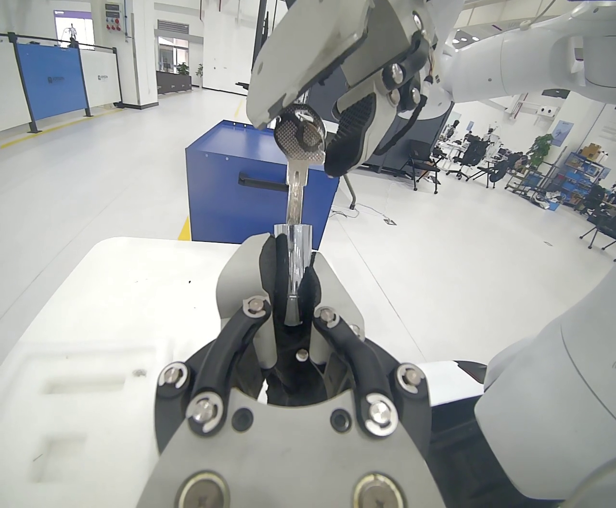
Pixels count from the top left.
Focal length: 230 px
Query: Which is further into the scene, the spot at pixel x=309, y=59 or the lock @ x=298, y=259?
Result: lock @ x=298, y=259
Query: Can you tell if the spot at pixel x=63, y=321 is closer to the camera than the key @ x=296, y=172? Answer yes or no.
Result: no
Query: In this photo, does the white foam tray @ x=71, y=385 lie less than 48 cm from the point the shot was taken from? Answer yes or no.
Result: yes
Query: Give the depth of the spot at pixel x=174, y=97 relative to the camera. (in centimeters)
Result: 574.5
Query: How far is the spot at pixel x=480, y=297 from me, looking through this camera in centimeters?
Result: 181.0
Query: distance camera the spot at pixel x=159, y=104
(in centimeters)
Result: 535.5
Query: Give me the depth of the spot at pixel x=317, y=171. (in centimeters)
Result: 62.6
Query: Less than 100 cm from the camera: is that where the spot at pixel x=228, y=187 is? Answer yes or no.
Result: yes
